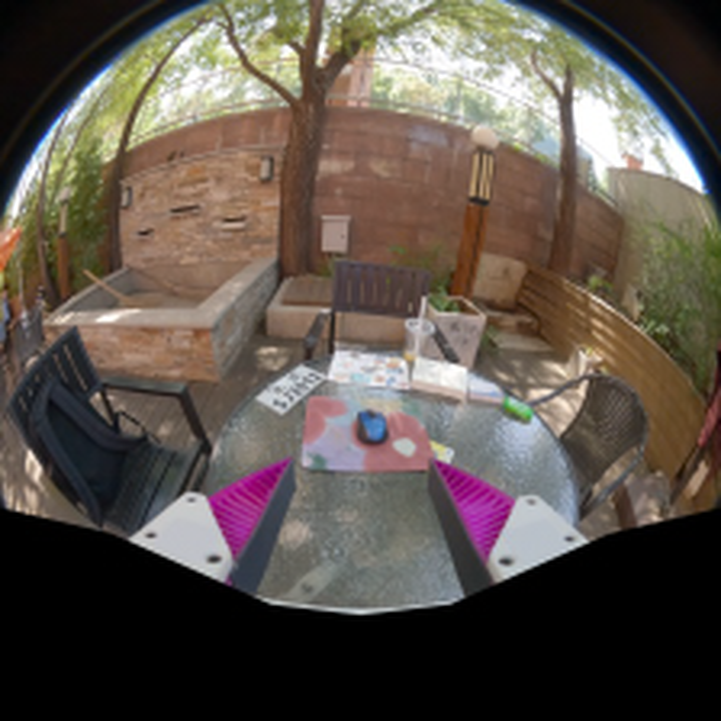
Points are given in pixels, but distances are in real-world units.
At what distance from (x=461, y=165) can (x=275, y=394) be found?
360.8 centimetres

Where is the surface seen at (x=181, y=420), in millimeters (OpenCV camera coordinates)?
(-1070, 361, 1407)

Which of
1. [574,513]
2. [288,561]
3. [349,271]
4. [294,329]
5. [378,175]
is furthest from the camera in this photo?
[378,175]

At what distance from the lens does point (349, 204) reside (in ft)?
9.84

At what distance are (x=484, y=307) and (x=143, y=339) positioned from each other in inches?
142.16

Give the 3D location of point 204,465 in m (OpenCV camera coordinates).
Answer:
(-0.618, 0.417, 0.930)

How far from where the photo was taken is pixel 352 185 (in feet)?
9.42

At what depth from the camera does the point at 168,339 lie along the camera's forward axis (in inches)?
61.23

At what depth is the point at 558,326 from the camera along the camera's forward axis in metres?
2.72

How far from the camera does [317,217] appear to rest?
304.7cm

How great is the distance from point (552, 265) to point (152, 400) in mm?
4343

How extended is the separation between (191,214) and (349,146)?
2064 mm

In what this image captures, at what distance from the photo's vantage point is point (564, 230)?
2508 millimetres

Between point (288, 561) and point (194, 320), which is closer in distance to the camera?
point (288, 561)

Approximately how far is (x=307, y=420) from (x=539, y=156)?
14.785 ft

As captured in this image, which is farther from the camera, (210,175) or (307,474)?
(210,175)

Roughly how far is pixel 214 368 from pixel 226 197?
222.7cm

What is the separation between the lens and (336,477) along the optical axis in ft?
1.52

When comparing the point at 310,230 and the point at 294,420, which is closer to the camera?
the point at 294,420

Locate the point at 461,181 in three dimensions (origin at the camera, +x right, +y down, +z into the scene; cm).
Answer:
(127.6, -224.6, 286.9)

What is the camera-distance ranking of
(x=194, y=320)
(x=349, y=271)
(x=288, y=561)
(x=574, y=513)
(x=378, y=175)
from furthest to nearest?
(x=378, y=175), (x=194, y=320), (x=349, y=271), (x=574, y=513), (x=288, y=561)

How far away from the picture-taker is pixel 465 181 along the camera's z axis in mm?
2866

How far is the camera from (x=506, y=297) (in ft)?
11.38
